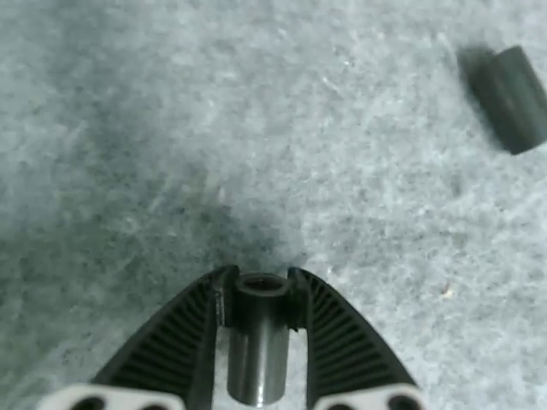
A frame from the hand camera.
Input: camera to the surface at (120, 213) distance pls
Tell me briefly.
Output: The depth is 140 mm.
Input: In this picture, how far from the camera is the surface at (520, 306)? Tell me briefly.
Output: The surface at (520, 306) sits about 138 mm away.
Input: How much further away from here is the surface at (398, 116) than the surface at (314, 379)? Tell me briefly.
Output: Something like 62 mm.
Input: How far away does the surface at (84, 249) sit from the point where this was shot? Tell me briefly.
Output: Roughly 139 mm.
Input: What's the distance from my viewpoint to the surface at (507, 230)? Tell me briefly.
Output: I'd say 141 mm.
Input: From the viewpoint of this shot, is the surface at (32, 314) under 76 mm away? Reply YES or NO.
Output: NO
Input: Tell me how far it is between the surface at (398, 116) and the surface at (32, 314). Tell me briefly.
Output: 150 mm
